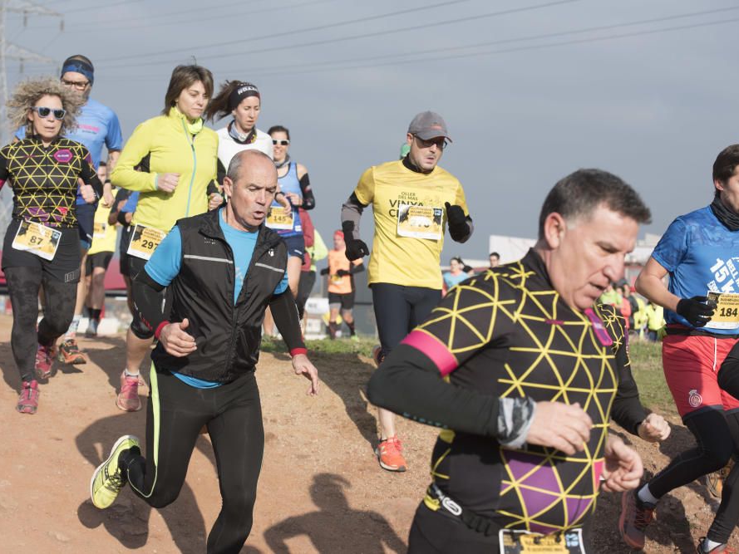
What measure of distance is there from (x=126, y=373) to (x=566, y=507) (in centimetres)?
531

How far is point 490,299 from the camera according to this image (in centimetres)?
268

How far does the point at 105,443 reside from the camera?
679cm

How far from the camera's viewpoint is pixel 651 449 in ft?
25.5

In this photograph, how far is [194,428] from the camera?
4671 mm

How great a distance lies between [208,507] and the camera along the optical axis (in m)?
6.26

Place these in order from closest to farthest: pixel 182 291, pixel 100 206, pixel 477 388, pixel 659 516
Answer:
pixel 477 388 < pixel 182 291 < pixel 659 516 < pixel 100 206

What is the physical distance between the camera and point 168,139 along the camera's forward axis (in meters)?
6.91

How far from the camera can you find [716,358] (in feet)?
18.9

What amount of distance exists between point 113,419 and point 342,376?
248cm

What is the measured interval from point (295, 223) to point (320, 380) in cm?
157

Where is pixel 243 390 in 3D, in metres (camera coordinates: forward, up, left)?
(4.77, -0.62, 0.68)

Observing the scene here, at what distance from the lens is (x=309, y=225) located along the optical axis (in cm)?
1157

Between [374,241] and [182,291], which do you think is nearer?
[182,291]

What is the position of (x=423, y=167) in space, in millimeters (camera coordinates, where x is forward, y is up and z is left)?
(6969, 863, -425)

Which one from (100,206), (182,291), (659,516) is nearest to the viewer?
(182,291)

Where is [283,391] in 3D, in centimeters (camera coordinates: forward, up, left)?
(829, -108, 81)

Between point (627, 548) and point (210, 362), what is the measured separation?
363cm

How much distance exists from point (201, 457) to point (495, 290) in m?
4.77

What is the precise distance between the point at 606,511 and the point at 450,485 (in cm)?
454

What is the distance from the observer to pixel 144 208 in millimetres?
6963

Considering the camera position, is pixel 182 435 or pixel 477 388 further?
pixel 182 435

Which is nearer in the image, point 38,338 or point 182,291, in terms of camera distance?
point 182,291
